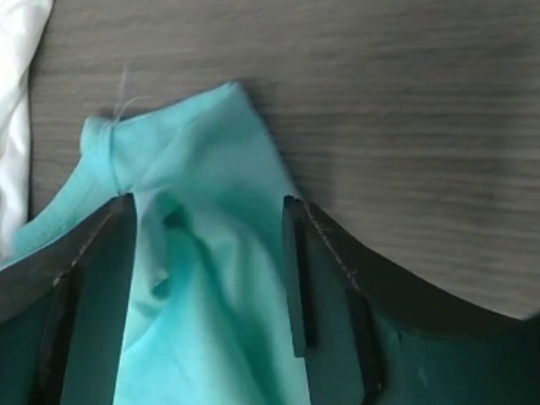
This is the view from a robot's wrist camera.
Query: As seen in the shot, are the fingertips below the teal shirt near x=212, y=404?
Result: no
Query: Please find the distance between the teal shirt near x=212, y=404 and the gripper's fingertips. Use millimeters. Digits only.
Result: 61
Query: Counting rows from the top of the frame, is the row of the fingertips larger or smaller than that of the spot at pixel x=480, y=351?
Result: smaller
